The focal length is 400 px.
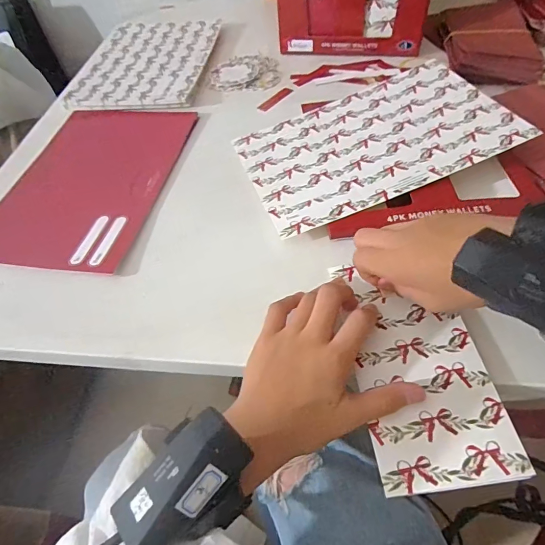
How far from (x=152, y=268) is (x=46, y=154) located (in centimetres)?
24.6

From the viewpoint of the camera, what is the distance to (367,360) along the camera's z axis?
0.936ft

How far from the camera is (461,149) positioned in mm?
377

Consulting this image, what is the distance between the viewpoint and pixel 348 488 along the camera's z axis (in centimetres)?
32.4

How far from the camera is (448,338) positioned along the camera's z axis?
0.286 m

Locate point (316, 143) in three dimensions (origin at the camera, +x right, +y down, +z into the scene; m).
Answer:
(0.047, -0.140, 0.429)

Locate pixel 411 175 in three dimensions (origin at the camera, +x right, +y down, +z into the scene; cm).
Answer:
(12.9, -9.1, 37.0)

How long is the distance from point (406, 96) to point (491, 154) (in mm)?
127

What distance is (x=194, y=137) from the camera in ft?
1.537

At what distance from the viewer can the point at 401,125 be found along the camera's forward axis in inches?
16.41

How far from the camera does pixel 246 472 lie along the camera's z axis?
9.02 inches

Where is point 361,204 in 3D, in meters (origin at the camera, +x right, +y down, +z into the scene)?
(0.081, -0.062, 0.362)

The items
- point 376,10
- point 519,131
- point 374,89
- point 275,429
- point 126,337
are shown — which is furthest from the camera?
point 376,10

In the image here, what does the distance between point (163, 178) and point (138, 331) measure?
0.602ft

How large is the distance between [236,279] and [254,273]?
0.017 meters

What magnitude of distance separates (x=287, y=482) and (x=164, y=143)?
382 mm

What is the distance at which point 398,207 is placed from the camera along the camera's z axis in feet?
1.170

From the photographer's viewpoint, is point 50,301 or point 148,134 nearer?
point 50,301

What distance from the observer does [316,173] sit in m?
0.402

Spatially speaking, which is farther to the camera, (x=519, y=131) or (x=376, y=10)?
(x=376, y=10)

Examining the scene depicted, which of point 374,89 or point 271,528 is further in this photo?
point 374,89

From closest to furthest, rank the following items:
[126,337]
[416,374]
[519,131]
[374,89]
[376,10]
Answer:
[416,374], [126,337], [519,131], [374,89], [376,10]

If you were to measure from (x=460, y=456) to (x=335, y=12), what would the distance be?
55.2cm
